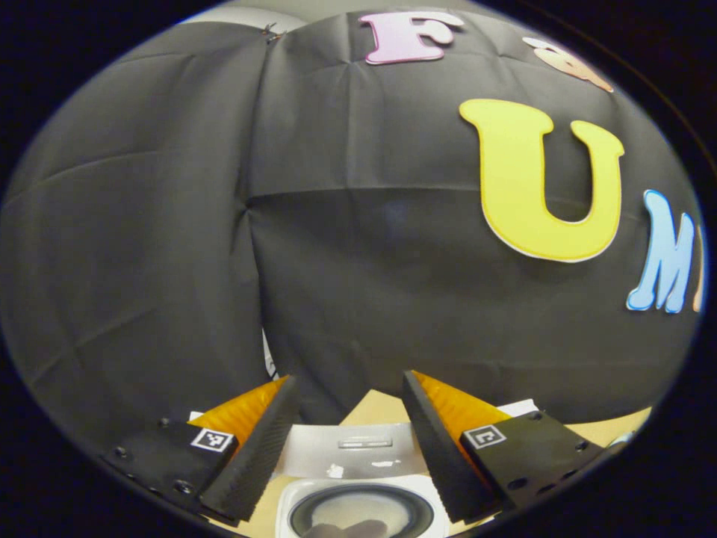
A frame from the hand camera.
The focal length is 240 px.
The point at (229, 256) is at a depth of 541 mm.
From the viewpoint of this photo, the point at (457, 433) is 69 mm away.
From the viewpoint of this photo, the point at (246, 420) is 79 mm away.
